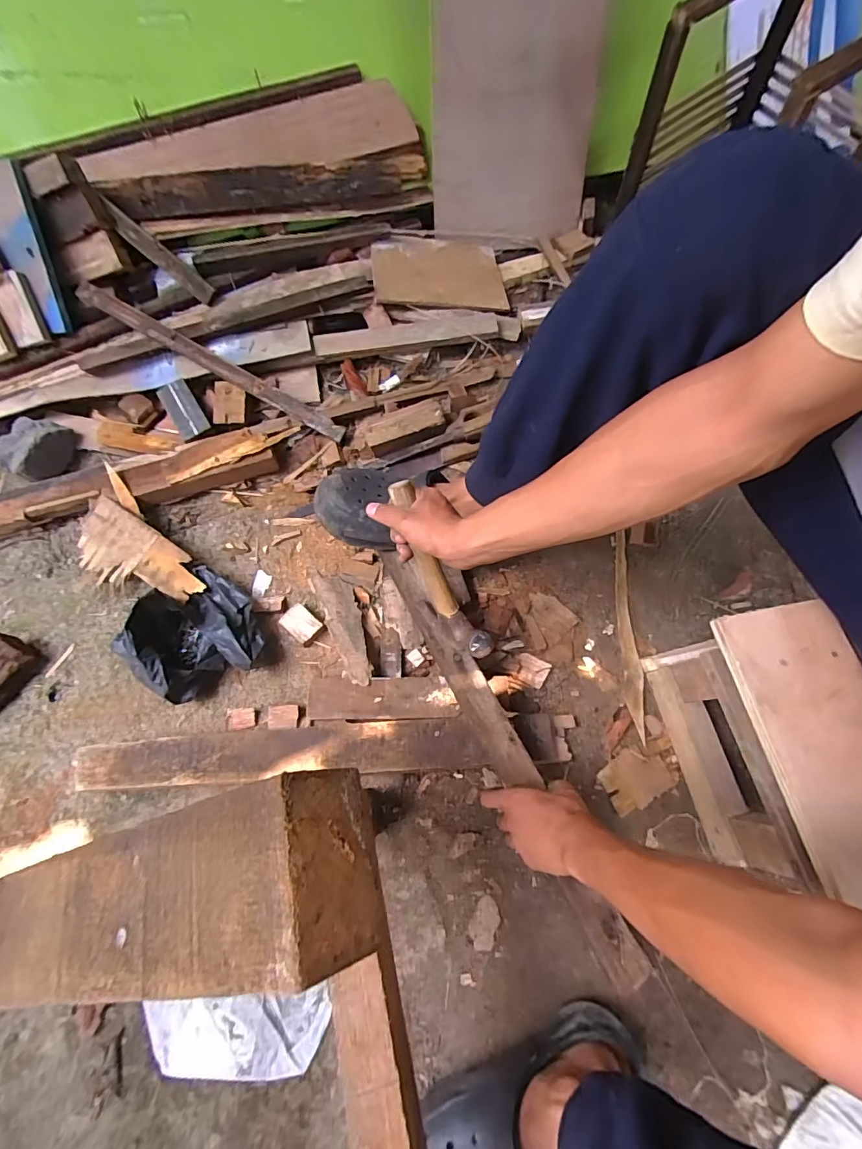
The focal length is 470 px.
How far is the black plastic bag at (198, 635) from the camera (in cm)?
66.8
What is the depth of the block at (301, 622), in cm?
70.8
